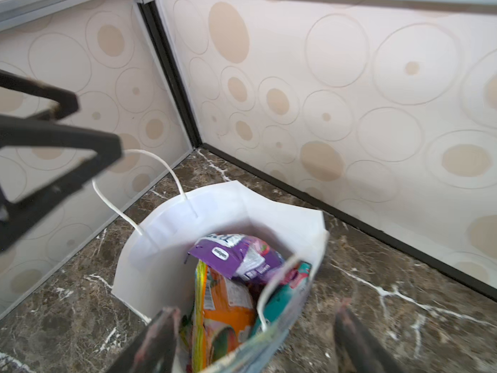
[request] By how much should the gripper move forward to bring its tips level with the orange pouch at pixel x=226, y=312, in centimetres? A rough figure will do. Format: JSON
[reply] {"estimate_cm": 13}
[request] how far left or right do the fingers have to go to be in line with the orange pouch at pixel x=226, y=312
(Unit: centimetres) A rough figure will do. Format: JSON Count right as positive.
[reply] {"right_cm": -3}
